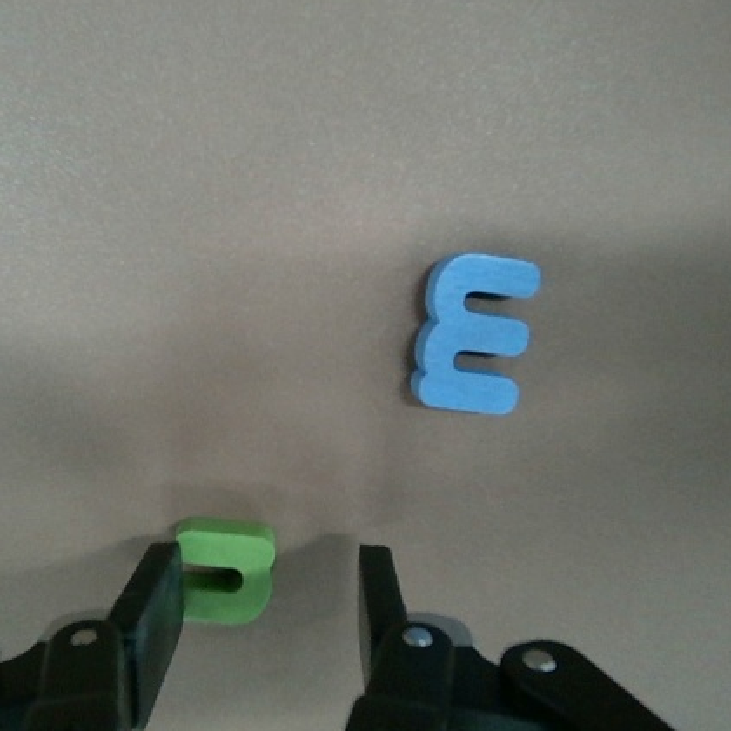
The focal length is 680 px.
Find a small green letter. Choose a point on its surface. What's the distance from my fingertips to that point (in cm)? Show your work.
Where the fingertips would meet: pixel (267, 607), depth ≈ 16.4 cm
Small green letter: pixel (225, 554), depth ≈ 15.5 cm
Ahead = object depth - fingertip depth = 15.5 - 16.4 = -0.9 cm
Right of the fingertips ≈ -0.9 cm
Down from the fingertips ≈ -1.6 cm
Total distance = √(ahead² + right² + down²) = √((-0.9)² + (-0.9)² + (-1.6)²) = 2.0 cm
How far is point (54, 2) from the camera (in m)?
0.142
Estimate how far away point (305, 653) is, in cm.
17.1
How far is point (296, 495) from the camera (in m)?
0.164
